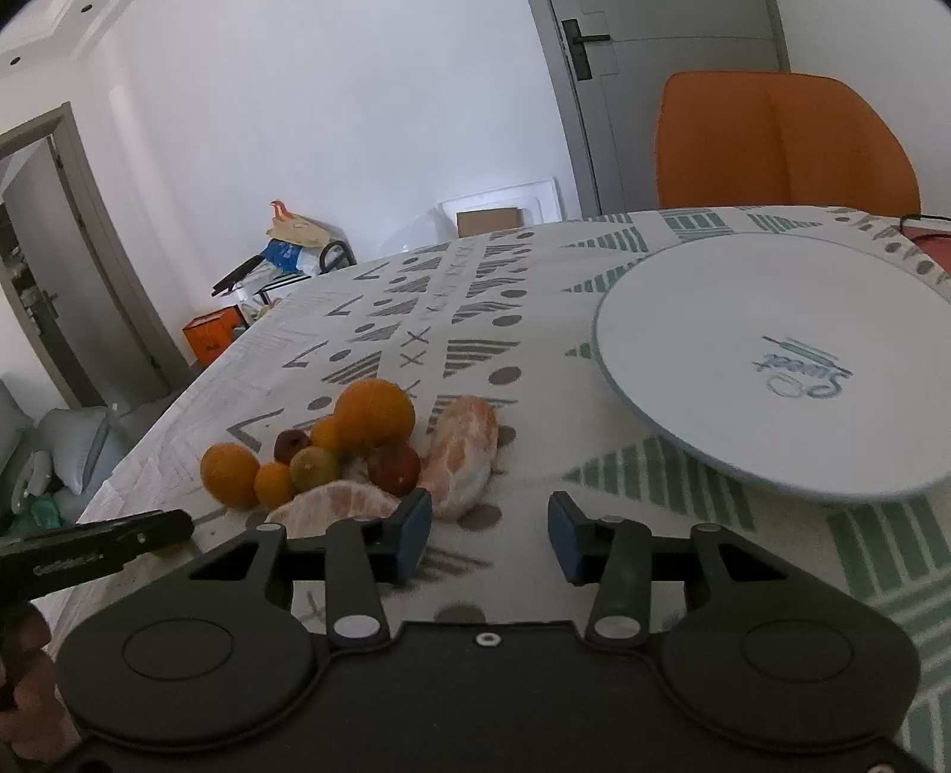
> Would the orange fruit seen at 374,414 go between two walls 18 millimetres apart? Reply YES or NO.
NO
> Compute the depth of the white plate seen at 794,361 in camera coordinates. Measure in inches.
Estimated at 7.5 inches.
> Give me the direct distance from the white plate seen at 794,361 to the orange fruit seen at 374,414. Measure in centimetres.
About 21.4 centimetres, straight-line.
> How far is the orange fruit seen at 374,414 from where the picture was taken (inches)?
Close to 8.1 inches.
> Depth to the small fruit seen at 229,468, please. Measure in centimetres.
It's roughly 20.8 centimetres from the lens.
